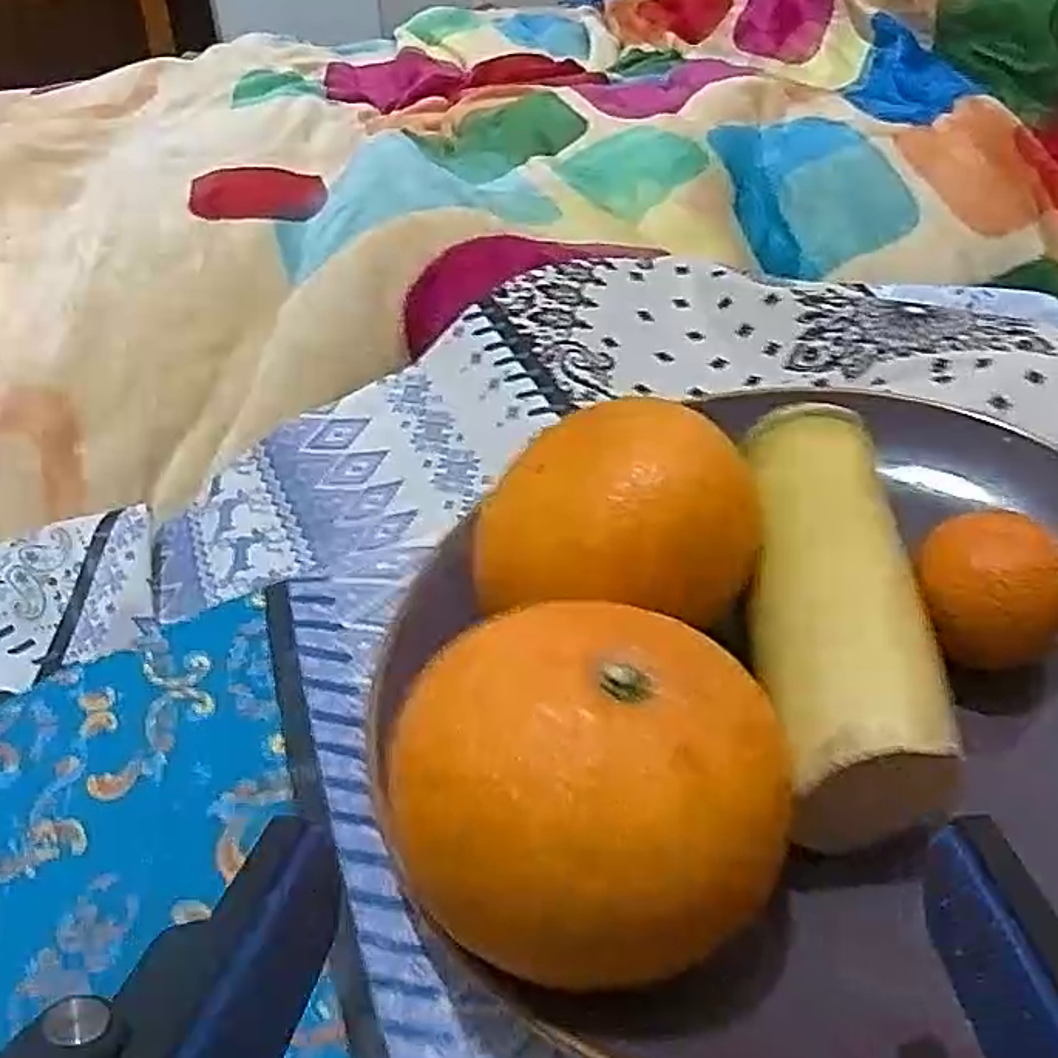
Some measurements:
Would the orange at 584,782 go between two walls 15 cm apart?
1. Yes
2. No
1
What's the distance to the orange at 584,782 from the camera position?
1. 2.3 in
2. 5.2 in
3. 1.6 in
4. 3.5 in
2
